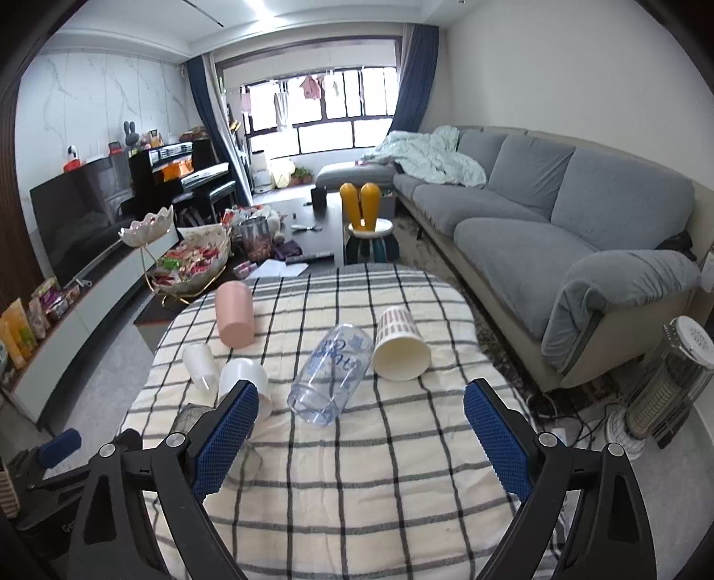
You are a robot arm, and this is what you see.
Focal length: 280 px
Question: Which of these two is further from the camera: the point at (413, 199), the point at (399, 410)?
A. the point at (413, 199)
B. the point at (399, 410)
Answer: A

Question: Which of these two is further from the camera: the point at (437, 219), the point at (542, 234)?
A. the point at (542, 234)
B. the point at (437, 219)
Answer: B

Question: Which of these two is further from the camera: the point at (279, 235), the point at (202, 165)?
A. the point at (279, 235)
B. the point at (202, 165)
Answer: B

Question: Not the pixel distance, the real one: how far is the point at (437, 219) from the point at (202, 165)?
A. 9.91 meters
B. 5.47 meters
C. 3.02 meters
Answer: C

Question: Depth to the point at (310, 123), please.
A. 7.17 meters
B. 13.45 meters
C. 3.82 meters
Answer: C

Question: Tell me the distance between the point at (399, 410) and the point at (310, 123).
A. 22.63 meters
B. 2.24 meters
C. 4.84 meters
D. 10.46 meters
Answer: C

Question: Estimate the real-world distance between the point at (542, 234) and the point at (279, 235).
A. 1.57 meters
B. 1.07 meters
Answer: B

